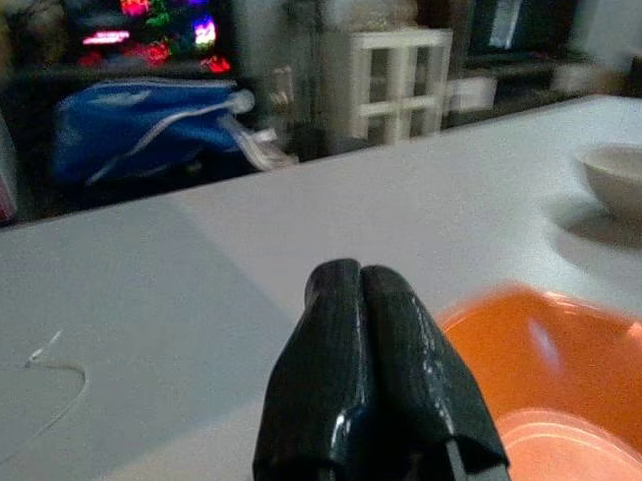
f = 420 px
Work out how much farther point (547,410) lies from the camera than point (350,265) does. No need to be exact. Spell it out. One hundred forty-eight millimetres.
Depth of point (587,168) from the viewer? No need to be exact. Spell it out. Four hundred fifty-seven millimetres.
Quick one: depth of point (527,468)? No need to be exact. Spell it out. Two hundred sixteen millimetres.
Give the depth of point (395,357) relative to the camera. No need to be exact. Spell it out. Sixty-five millimetres.
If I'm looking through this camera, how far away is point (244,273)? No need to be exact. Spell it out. Three hundred eighty-seven millimetres.
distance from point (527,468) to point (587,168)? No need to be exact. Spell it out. Three hundred sixty-six millimetres.
